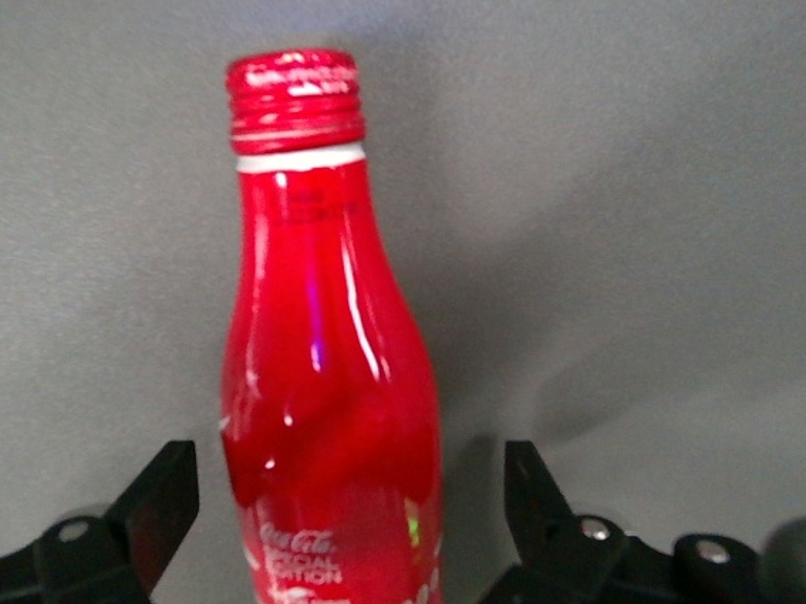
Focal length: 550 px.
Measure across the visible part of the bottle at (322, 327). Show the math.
True size ~ 4.2 cm
Endpoints: (231, 328), (416, 326)
Apparent size = sqrt((416 - 231)**2 + (328 - 326)**2) = 185 px
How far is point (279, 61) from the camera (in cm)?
10.7
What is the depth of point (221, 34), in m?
0.132
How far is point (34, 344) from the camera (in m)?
0.152
